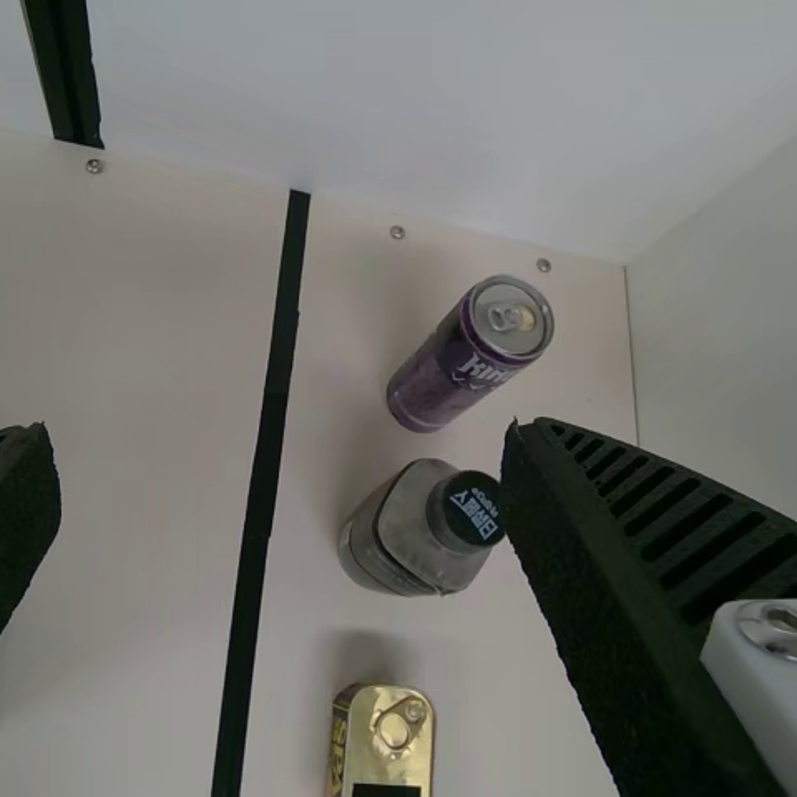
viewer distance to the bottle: 34.0cm
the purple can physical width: 5.3cm
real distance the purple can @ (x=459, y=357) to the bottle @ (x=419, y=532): 11.4cm
